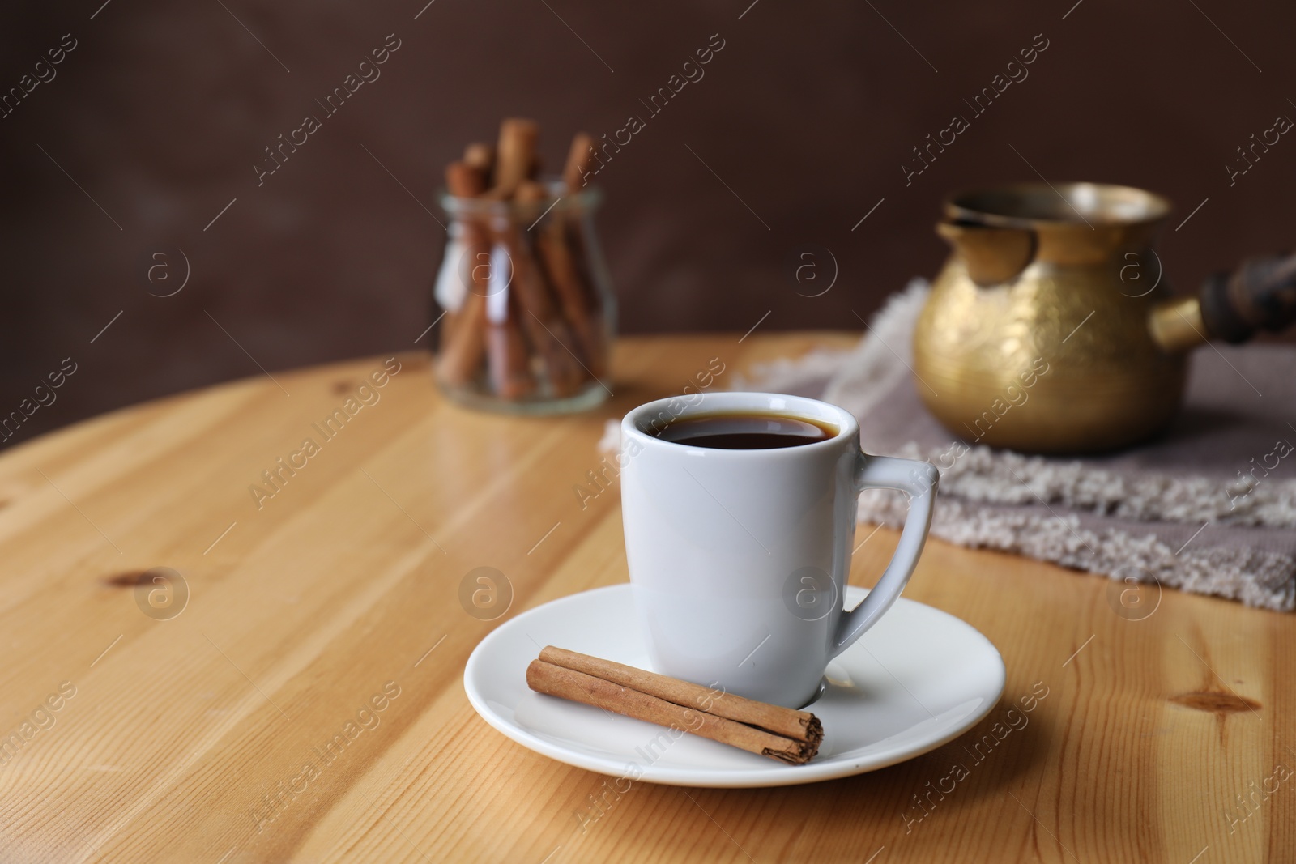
### Find the real distance, not the image one, between the white ceramic mug located at (756, 546) and the white saucer located at (853, 705). A rough figure will do.
Approximately 49 mm

### Estimate the camera's range to the white saucer located at (853, 705). A rough figure will do.
Approximately 426 mm

### What distance separates the cinnamon stick bundle located at (677, 705) from the camera? A rough figure will do.
Approximately 411 mm

### Give the range difference of point (1066, 502) relative to point (212, 708). A rough figure will do.
Approximately 105 mm

### What's the distance from my viewpoint to the cinnamon stick located at (664, 712)? A rough figure will do.
Approximately 409 mm

### Tell me how far it is between point (1066, 502) and the cinnamon stick bundle located at (677, 705). A rough figure will do.
Approximately 199 mm

### does the white ceramic mug located at (756, 546) exceed 700 mm in distance from the camera
No

### Estimate how far the cinnamon stick located at (664, 712) lies from point (249, 630) in the physical scene. A rough figure will do.
Approximately 149 mm

